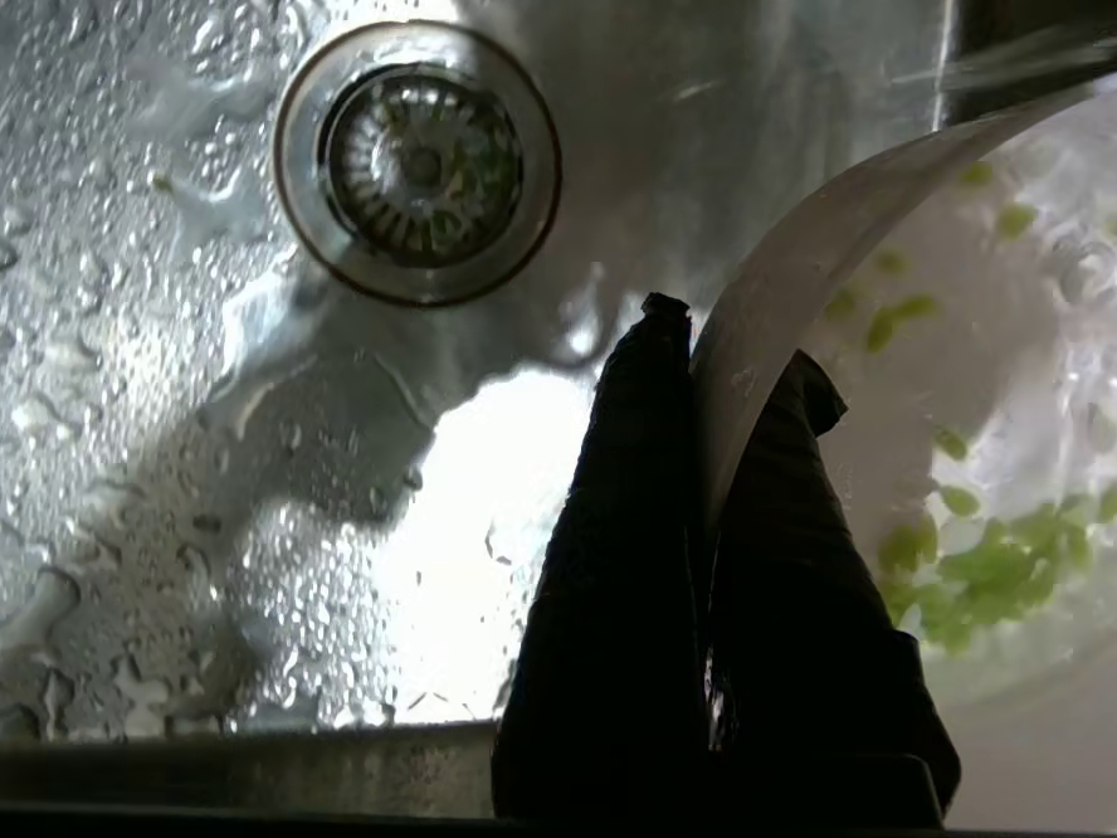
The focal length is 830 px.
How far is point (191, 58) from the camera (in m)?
0.31
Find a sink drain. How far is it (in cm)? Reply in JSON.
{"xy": [416, 151], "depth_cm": 34.0}
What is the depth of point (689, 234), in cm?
36.8
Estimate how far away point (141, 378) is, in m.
0.34
